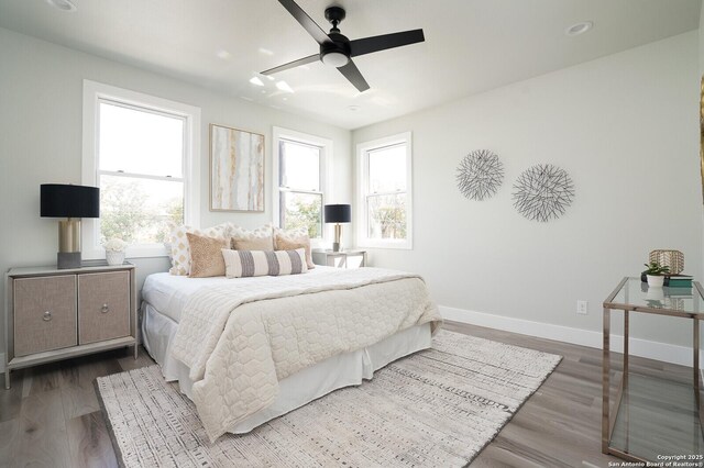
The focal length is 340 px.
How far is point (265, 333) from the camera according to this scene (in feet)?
6.25

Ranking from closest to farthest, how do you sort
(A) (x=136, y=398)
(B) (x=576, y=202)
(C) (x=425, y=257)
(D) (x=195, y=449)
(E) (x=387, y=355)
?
(D) (x=195, y=449) → (A) (x=136, y=398) → (E) (x=387, y=355) → (B) (x=576, y=202) → (C) (x=425, y=257)

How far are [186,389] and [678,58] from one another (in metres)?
4.46

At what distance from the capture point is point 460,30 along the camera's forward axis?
107 inches

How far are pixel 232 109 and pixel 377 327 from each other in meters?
3.07

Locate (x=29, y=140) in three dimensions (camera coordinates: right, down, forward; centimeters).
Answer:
(-263, -77, 280)

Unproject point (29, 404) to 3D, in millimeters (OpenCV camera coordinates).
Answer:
(-2004, 1062, 2135)

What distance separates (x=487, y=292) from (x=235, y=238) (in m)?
2.84

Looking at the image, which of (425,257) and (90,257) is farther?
(425,257)

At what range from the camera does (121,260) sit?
9.94 feet

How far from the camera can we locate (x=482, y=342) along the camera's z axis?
3338 mm

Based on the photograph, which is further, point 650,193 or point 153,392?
point 650,193

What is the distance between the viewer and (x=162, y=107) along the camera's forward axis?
3.50m

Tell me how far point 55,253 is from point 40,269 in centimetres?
33

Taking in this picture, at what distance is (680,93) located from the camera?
9.14 ft

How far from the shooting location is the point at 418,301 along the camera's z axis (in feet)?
9.77

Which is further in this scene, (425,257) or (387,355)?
(425,257)

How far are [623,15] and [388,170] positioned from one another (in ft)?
9.76

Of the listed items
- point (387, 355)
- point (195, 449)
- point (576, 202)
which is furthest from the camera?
point (576, 202)

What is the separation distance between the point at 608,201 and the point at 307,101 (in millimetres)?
3339

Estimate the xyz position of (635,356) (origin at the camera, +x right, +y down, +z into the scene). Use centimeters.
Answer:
(244, 106, 296)

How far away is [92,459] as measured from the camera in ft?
5.33

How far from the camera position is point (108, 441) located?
1774mm
